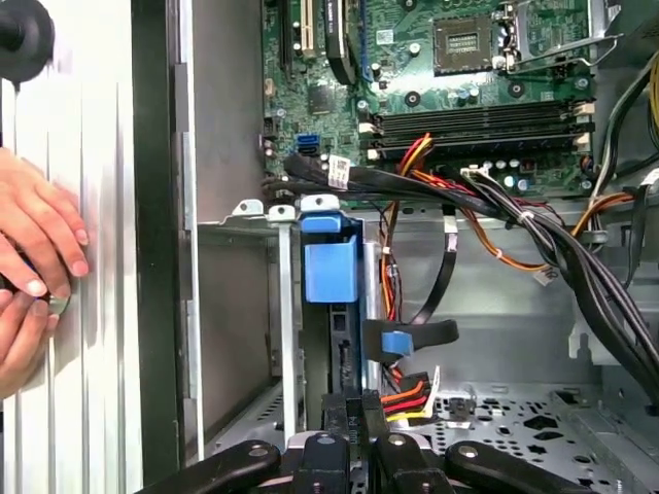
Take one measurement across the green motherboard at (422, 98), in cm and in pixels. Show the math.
Real span ≈ 24.2 cm
Opposite edges: (265, 98), (591, 98)
Span in pixels = 591 − 265 = 326 px
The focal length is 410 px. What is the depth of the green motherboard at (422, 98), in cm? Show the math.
Distance = focal length × real span ÷ span in pixels = 410 × 24.2 ÷ 326 = 30.4 cm
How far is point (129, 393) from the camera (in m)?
0.381
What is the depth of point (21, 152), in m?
0.405
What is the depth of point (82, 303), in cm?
39.2
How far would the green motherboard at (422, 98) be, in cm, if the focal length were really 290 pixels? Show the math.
Distance = focal length × real span ÷ span in pixels = 290 × 24.2 ÷ 326 = 21.5 cm
